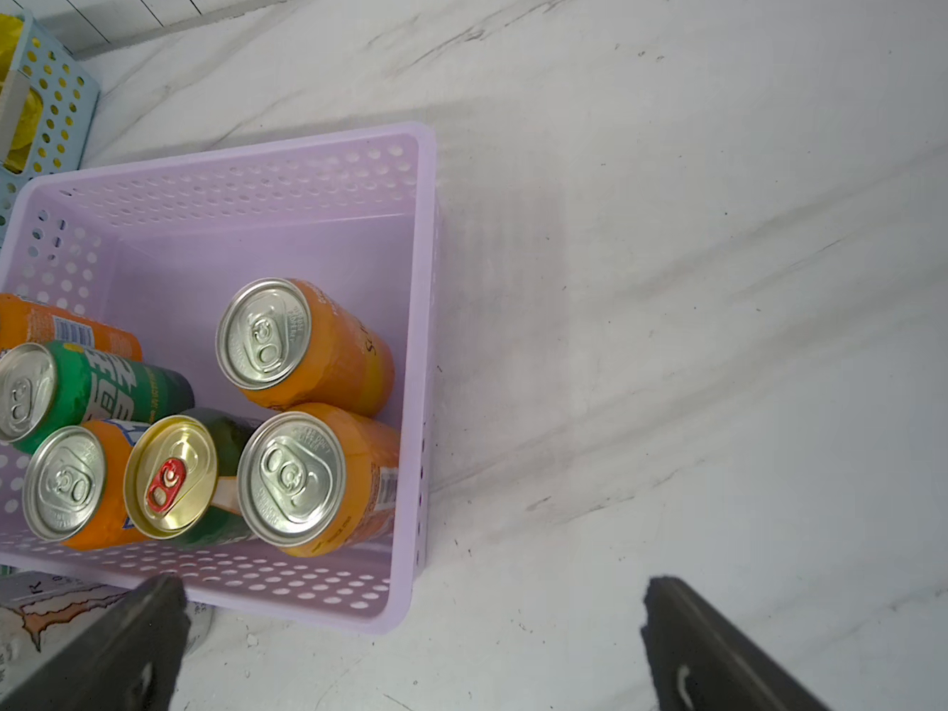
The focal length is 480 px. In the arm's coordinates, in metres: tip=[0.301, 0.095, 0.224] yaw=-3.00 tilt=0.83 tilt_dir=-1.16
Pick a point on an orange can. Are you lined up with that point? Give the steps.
Orange can: pixel (298, 353)
Spot straight below the gripper: (513, 539)
Error right in the image ≈ -0.087 m
Error up in the image ≈ 0.081 m
Image right, in the arm's axes = (cos(yaw), sin(yaw)) = (cos(-3.00), sin(-3.00)) = (-0.990, -0.141)
Image up, in the arm's axes = (-sin(yaw), cos(yaw)) = (0.141, -0.990)
Move = error right × image right + error up × image up = -0.087 × (-0.990, -0.141) + 0.081 × (0.141, -0.990) = (0.098, -0.068) m
Goal = tip + move = (0.301, 0.095) + (0.098, -0.068) = (0.399, 0.027) m
Distance to move = √(0.098² + (-0.068)²) = 0.119 m
Lined up (within 0.02 m)? 0.119 ≥ 0.02, so no
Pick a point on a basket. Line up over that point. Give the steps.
Basket: pixel (137, 243)
Spot straight below the gripper: (513, 539)
Error right in the image ≈ -0.324 m
Error up in the image ≈ 0.226 m
Image right, in the arm's axes = (cos(yaw), sin(yaw)) = (cos(-3.00), sin(-3.00)) = (-0.990, -0.141)
Image up, in the arm's axes = (-sin(yaw), cos(yaw)) = (0.141, -0.990)
Move = error right × image right + error up × image up = -0.324 × (-0.990, -0.141) + 0.226 × (0.141, -0.990) = (0.353, -0.178) m
Goal = tip + move = (0.301, 0.095) + (0.353, -0.178) = (0.654, -0.083) m
Distance to move = √(0.353² + (-0.178)²) = 0.395 m
Lined up before moving (within 0.02 m)? 0.395 ≥ 0.02, so no
